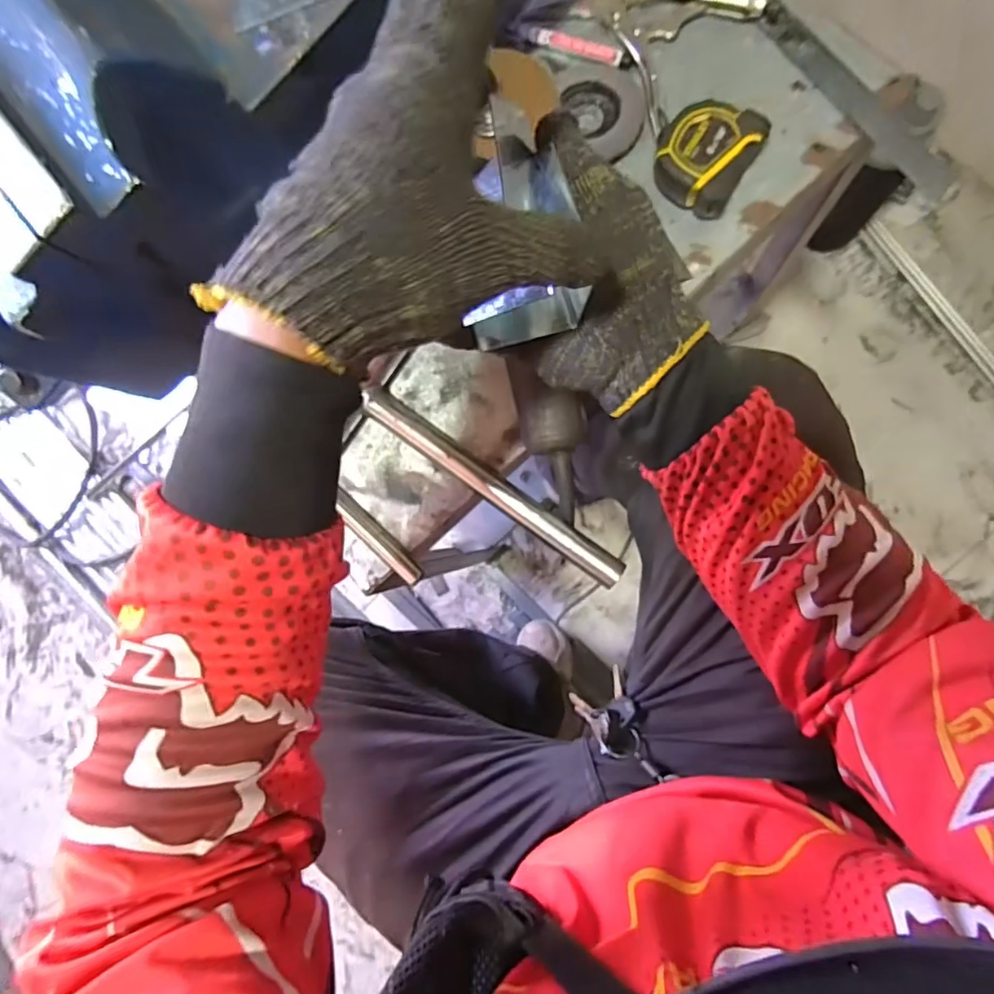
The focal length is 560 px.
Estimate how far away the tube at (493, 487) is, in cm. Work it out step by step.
Edges: (365, 394), (619, 580)
True span: about 26.2 cm
Apparent span = sqrt((619 - 365)^2 + (580 - 394)^2) = 315 px
Distance = focal length * true span / apparent span = 560 * 26.2 / 315 = 46.6 cm
